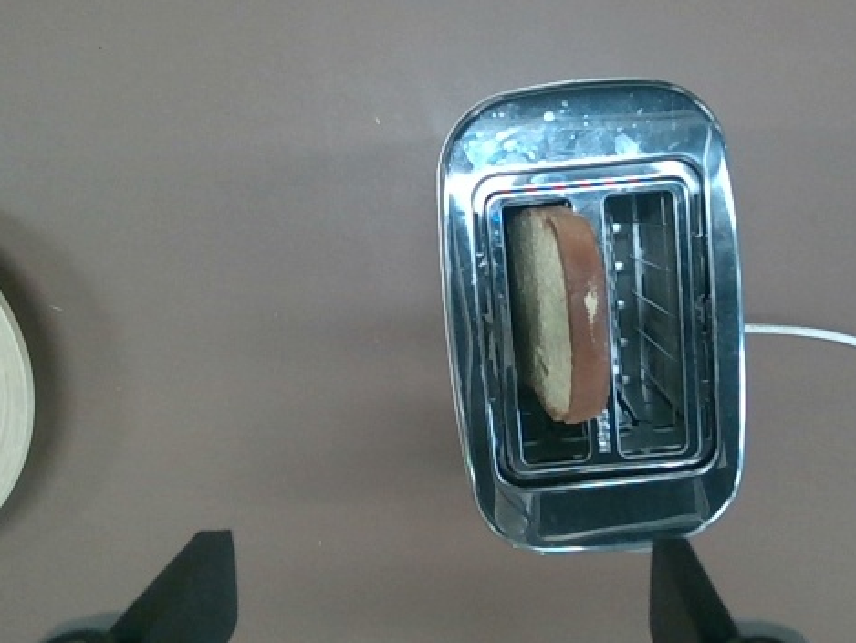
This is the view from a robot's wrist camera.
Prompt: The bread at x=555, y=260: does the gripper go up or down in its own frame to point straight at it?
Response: up

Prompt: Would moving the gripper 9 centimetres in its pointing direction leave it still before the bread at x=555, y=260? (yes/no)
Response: yes

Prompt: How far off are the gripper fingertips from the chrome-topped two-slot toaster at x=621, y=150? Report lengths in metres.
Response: 0.243 metres

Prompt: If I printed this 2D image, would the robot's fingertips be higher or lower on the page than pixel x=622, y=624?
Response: higher

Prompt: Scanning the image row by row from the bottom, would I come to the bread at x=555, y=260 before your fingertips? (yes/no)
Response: no

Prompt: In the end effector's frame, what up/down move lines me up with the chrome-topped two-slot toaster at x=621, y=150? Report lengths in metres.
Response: 0.109 metres up

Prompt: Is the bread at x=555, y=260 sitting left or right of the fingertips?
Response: right

